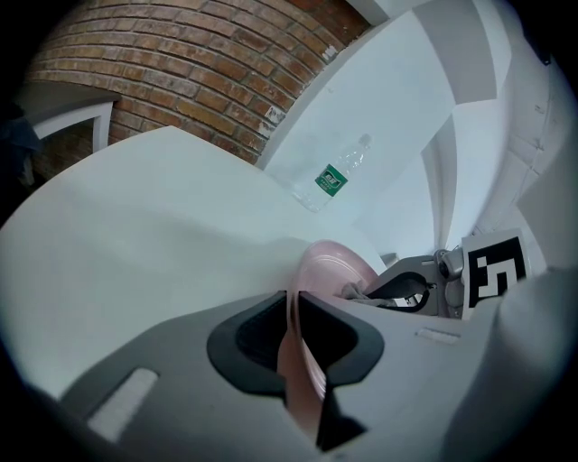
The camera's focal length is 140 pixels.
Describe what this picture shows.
A wide-angle view from a gripper with black fingers shows a white table, a few items around it, a second gripper-like device on the right and a brick wall in the background.
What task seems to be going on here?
A gripper is holding or handling a pink dish above a white table.
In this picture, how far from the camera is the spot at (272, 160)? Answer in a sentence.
I'd estimate 0.332 m.
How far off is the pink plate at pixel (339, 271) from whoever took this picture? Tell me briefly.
0.204 m or so.
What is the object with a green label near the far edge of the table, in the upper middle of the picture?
A clear plastic bottle
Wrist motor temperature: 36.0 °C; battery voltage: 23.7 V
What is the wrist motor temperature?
36.0 °C
